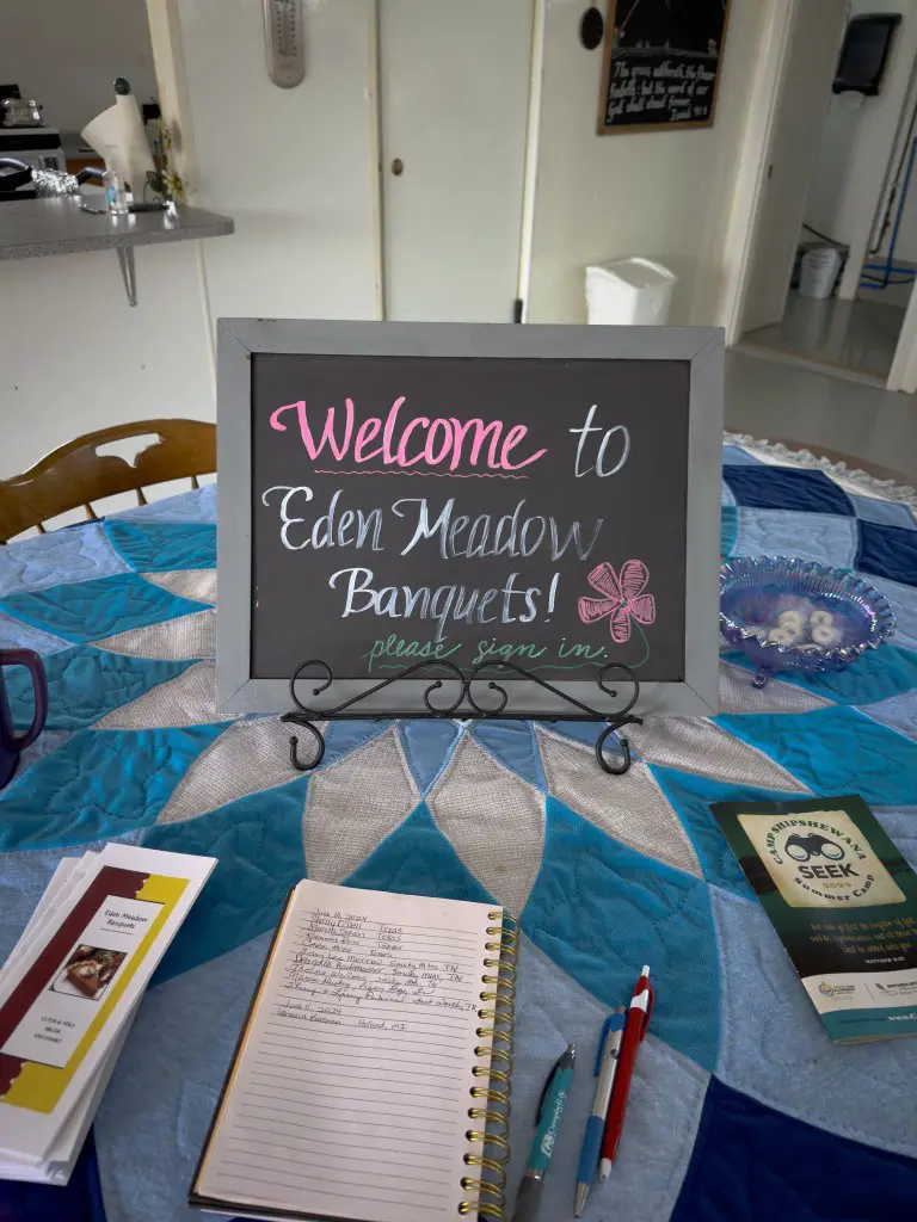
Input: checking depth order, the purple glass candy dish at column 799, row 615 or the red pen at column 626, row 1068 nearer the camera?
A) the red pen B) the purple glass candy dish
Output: A)
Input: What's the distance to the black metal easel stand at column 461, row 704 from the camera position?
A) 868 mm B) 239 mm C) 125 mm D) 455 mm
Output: A)
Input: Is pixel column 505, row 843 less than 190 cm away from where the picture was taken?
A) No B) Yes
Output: B)
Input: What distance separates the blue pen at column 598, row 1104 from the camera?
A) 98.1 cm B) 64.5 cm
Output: B)
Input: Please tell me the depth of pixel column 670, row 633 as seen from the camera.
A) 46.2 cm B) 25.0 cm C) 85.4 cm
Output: C)
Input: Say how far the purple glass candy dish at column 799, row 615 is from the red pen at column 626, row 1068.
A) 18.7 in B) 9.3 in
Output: A)
